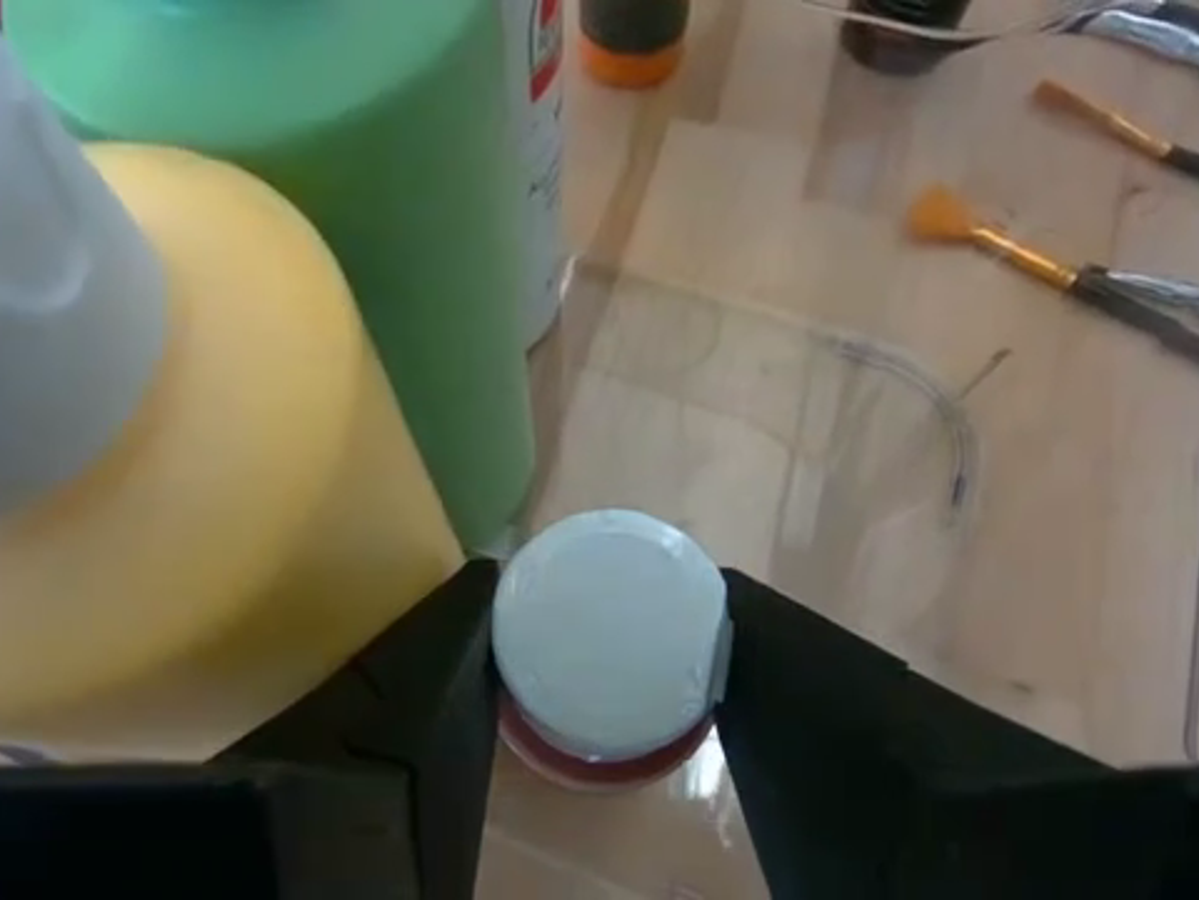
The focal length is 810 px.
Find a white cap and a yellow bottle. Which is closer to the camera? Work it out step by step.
White cap: at (613, 636), depth ≈ 8.7 cm
Yellow bottle: at (103, 573), depth ≈ 5.1 cm
Depths: 5.1 < 8.7
Closer to the camera: yellow bottle
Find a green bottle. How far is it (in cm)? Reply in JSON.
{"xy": [335, 91], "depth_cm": 7.1}
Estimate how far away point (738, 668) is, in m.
0.090
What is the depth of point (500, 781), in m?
0.179
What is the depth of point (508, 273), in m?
0.116
